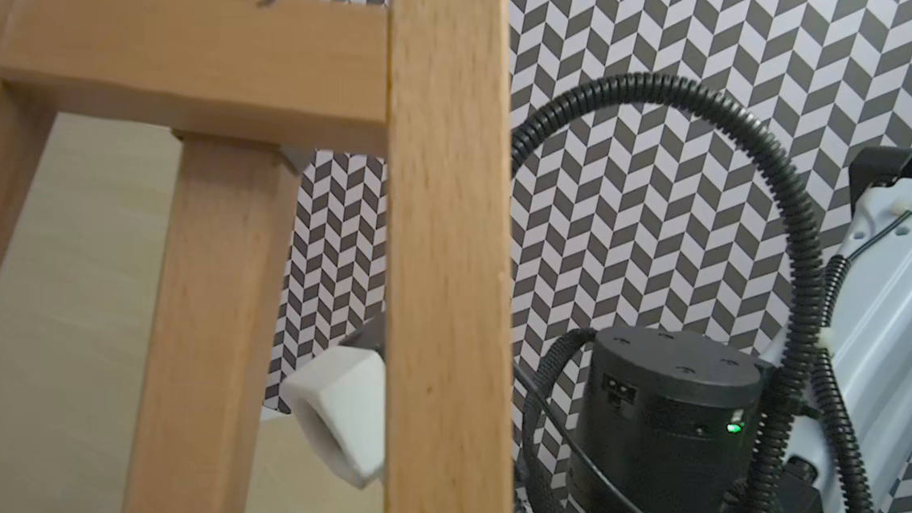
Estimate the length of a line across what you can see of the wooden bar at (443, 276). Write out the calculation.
Physical size ≈ 1.9 cm
Opposite edges: (388, 276), (509, 276)
Apparent size = 509 − 388 = 121 px
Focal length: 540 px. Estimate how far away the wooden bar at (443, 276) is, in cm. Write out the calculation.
Distance = focal length × physical size / apparent size = 540 × 1.9 / 121 = 8.5 cm
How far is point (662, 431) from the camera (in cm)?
19.5
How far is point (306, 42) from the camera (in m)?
0.09
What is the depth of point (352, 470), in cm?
16.0
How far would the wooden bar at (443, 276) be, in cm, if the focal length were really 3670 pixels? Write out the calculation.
Distance = focal length × physical size / apparent size = 3670 × 1.9 / 121 = 57.6 cm
